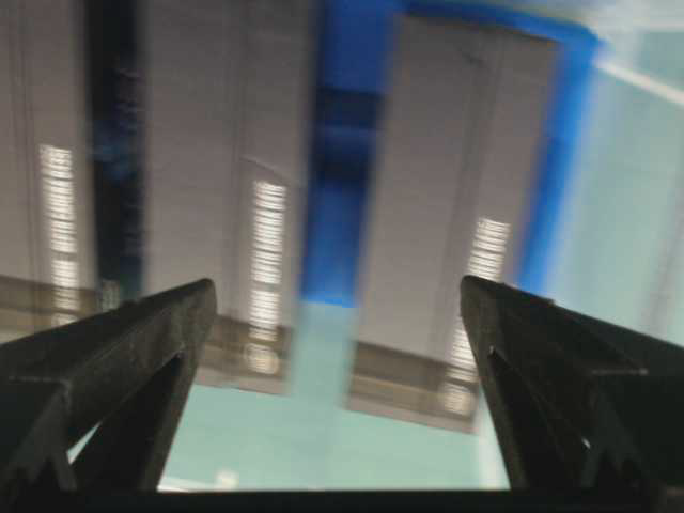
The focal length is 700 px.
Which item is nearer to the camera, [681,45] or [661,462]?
[661,462]

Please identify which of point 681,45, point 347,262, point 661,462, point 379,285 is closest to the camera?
point 661,462

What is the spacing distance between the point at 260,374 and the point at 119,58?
5.11 inches

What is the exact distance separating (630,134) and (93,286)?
0.225m

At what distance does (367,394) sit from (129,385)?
0.497ft

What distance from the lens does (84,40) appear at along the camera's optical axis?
229 millimetres

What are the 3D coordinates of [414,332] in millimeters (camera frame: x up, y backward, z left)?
(-24, -248, -27)

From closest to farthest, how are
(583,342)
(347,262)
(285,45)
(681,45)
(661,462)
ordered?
(661,462) → (583,342) → (285,45) → (681,45) → (347,262)

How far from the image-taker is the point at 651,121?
0.938 feet

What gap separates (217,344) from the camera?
0.260m

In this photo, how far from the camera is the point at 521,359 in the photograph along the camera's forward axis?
124mm

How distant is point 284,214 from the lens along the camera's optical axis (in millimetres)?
239

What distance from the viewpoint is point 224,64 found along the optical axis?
22.3 cm

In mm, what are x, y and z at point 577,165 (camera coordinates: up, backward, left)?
(45, -309, -107)

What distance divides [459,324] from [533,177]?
0.187ft

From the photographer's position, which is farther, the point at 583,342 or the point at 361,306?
the point at 361,306

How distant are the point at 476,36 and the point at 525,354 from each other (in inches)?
4.92

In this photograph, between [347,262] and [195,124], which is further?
[347,262]

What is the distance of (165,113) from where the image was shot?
231mm

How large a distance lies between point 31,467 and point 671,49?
0.926 ft

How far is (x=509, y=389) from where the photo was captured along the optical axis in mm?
131

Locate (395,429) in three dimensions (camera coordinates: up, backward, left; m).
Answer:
(-0.093, -0.396, -0.033)

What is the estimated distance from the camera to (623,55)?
29.0 centimetres
